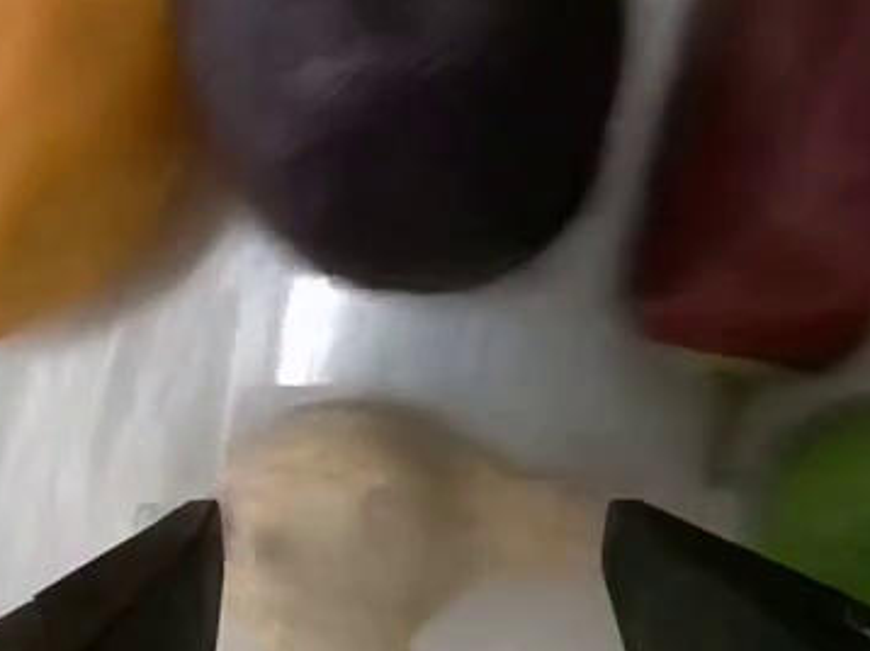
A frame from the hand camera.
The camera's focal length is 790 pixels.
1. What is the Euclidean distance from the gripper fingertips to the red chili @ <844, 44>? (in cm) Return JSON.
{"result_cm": 8.5}
